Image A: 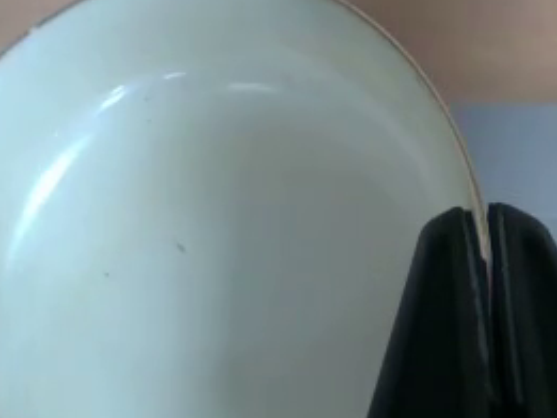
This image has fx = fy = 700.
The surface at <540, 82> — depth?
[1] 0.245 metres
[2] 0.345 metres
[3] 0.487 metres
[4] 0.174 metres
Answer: 4
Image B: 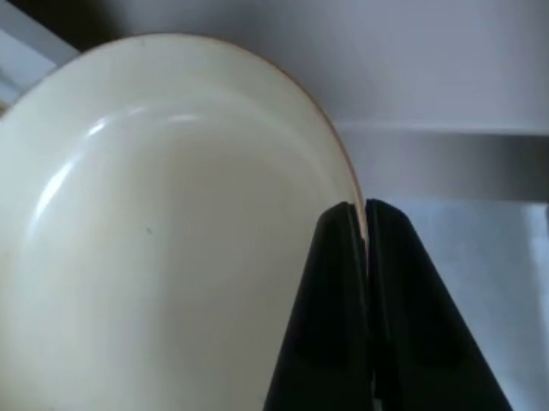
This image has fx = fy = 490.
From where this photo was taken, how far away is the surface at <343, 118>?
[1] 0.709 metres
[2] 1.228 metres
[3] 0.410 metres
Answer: 3
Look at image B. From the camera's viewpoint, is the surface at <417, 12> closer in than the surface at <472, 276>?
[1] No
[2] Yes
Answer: 2
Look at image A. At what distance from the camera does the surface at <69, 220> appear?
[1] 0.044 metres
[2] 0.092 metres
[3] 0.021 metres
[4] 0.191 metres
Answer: 4
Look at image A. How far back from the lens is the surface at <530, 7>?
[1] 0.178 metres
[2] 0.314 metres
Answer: 1
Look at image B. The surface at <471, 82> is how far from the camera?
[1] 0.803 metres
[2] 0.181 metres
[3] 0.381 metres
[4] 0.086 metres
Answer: 3
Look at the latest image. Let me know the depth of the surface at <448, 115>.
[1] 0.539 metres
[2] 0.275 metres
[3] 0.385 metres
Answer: 3
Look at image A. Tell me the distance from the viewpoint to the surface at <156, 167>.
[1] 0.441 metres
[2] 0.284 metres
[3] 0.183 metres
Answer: 3
